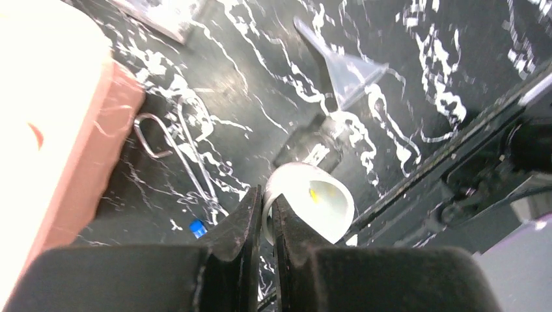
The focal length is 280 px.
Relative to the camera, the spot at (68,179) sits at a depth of 16 cm.
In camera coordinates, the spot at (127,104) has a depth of 26 cm.
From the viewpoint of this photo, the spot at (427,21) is 30 cm away.
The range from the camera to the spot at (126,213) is 30 cm.
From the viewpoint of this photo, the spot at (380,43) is 30 cm away.
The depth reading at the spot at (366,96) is 31 cm.
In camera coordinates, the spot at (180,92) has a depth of 29 cm.
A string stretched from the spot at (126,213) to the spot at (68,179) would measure 15 cm.
